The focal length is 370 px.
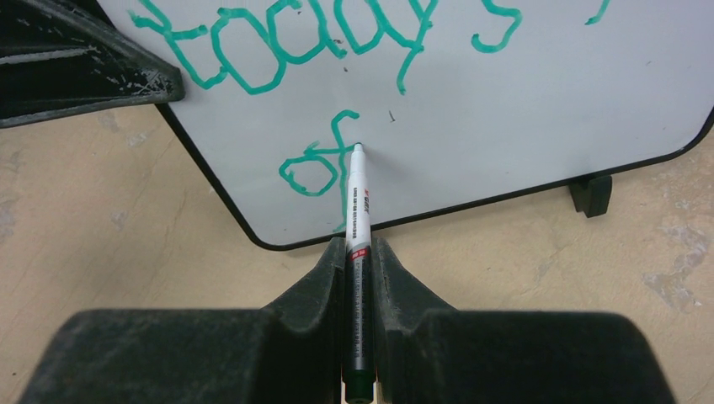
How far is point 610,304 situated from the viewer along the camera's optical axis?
246 millimetres

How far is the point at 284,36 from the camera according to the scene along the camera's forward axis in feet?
0.516

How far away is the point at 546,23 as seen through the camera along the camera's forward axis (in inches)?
6.56

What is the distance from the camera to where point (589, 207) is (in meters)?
0.240

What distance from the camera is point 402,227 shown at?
27.3 cm

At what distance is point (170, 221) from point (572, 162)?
11.77 inches

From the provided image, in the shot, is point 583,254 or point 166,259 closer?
point 583,254

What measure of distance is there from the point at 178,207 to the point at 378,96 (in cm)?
20.4

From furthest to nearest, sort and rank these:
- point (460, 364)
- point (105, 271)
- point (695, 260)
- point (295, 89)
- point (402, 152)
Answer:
point (105, 271) > point (695, 260) > point (402, 152) > point (295, 89) > point (460, 364)

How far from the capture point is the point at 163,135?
1.022 feet

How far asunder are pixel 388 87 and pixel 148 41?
0.351 feet

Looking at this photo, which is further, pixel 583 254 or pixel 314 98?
pixel 583 254

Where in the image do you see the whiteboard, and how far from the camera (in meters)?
(539, 110), 0.200 meters

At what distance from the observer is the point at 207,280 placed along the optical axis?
284mm

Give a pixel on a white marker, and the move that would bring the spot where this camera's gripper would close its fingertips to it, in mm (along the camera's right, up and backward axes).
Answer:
(357,203), offset (-1, 17, -12)

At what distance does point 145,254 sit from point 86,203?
74 millimetres

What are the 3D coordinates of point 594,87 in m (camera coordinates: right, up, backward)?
(0.123, 0.064, -0.193)

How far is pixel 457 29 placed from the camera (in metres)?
0.164

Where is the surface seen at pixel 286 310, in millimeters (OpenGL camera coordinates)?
(-16, -21, -76)
